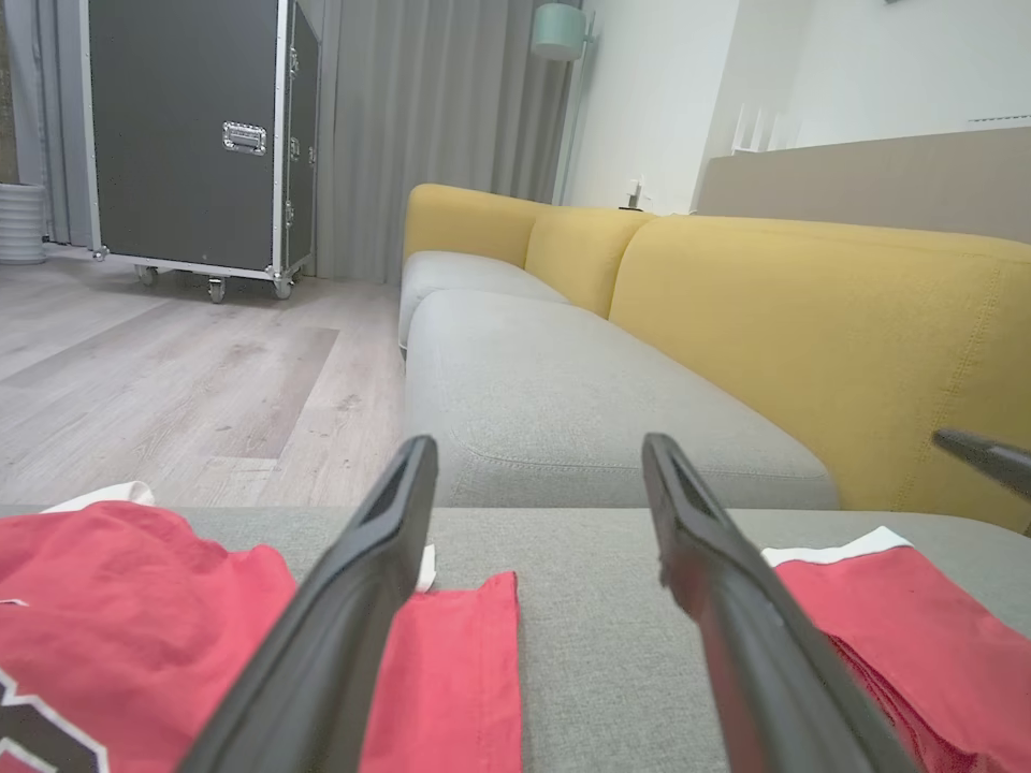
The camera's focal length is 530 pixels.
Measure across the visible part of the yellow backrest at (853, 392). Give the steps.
True size ≈ 43.0 cm
Edge pixels: (840, 496), (874, 228)
Size in pixels = √((874 - 840)² + (496 - 228)²) = 270 px
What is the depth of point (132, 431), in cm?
113.6
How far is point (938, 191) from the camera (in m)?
0.99
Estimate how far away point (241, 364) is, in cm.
162.3
